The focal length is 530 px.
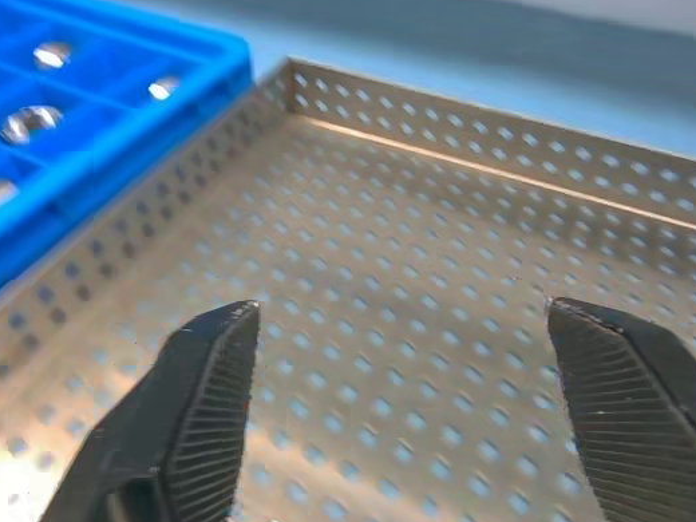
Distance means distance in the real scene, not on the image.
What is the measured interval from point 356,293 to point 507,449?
9.9cm

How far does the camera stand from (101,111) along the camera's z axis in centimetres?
31.0

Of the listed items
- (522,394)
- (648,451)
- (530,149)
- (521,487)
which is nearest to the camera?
(648,451)

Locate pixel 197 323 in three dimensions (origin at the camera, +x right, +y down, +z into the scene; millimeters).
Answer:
(-25, 10, 87)

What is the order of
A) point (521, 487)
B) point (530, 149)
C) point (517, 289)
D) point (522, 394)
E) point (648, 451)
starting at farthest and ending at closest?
point (530, 149) → point (517, 289) → point (522, 394) → point (521, 487) → point (648, 451)

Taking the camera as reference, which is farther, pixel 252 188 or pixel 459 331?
pixel 252 188

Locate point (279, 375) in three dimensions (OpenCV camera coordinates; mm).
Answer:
(-30, 50, 232)

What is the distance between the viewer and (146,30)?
33.4cm

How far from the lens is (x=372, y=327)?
25.1 cm

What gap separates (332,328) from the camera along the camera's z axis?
25.0 centimetres

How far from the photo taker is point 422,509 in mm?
195

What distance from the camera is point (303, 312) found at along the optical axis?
255 millimetres

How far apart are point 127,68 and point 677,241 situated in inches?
14.16

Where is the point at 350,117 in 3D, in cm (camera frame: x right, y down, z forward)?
(0.1, -9.6, 35.0)

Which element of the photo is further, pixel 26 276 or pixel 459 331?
pixel 459 331

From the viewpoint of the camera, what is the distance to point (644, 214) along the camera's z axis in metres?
0.31

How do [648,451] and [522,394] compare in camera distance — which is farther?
[522,394]

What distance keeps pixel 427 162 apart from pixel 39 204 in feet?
0.71

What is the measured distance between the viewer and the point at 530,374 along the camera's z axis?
9.26 inches

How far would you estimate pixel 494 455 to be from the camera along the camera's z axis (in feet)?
0.69

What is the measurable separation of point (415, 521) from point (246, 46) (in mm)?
271

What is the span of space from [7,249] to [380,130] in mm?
223

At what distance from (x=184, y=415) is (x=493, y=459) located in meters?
0.17
